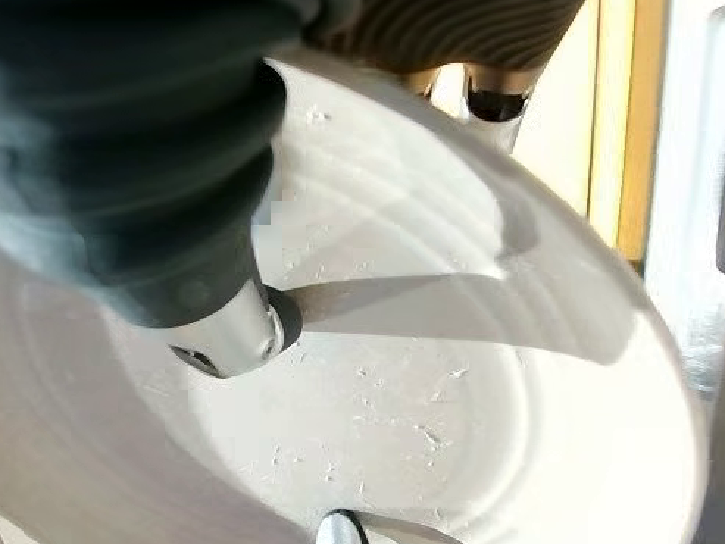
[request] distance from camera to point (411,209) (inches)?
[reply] I'd say 4.1 in.
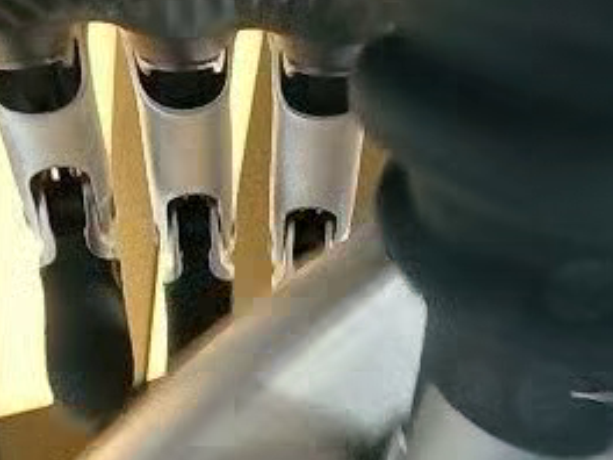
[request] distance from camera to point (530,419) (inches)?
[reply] I'd say 3.1 in.
